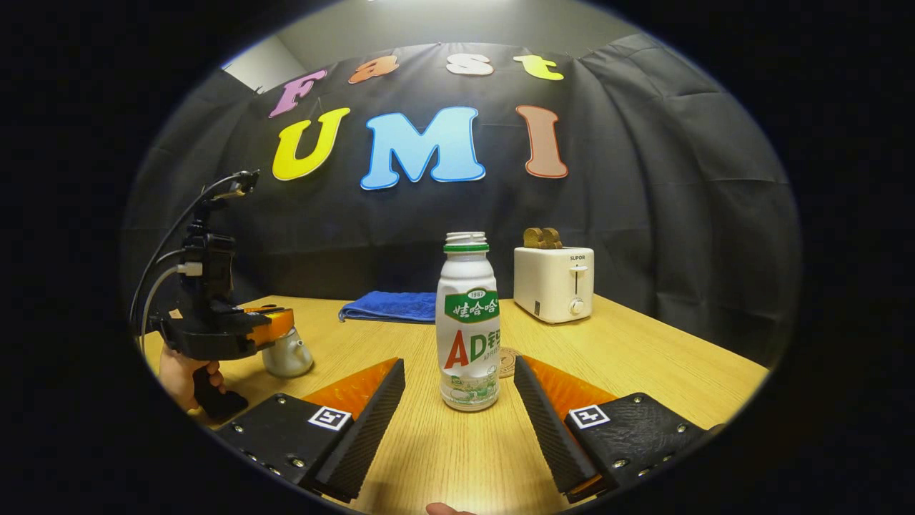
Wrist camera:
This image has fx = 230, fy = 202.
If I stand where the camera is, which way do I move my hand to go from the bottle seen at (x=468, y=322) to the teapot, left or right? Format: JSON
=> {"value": "left"}
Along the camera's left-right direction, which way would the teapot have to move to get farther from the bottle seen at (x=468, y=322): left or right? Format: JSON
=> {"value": "left"}
